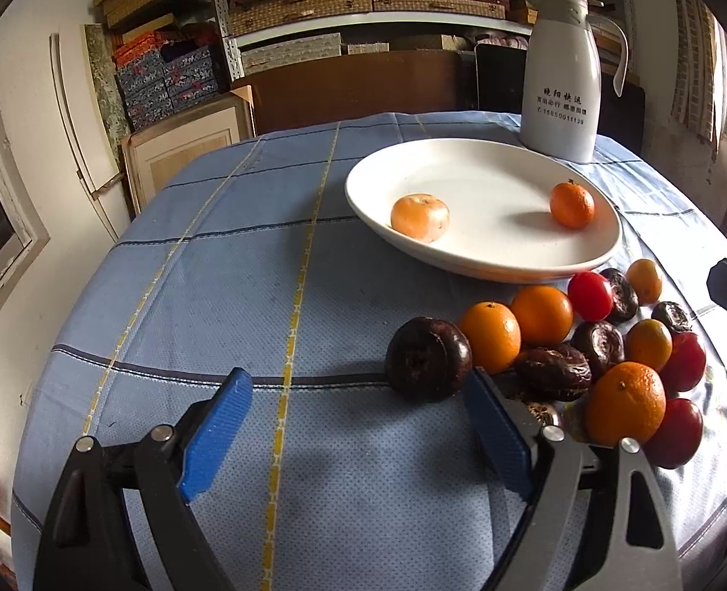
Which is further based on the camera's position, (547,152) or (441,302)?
(547,152)

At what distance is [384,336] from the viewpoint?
0.182 m

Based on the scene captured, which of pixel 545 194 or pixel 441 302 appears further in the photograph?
pixel 545 194

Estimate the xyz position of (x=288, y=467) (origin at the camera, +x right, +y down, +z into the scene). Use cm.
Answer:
(-3.7, 8.5, 12.9)

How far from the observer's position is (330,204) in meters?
0.300

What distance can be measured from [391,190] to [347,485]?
257 mm

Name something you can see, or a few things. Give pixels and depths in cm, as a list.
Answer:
- blue-clothed tabletop (214, 287): 22.8 cm

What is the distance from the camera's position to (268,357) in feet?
0.583

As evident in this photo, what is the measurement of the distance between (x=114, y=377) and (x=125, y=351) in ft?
0.084

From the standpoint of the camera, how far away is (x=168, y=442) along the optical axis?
6.2 centimetres

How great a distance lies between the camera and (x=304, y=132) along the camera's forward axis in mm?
522

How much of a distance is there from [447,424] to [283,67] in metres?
1.238

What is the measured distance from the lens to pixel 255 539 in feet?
0.331

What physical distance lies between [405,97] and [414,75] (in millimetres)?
101

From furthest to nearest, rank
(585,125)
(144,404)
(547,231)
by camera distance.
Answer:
(585,125) > (547,231) > (144,404)

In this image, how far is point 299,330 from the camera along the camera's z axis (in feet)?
0.626

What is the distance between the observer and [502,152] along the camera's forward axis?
1.029 ft

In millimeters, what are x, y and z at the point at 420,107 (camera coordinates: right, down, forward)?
(226, -733, 1003)
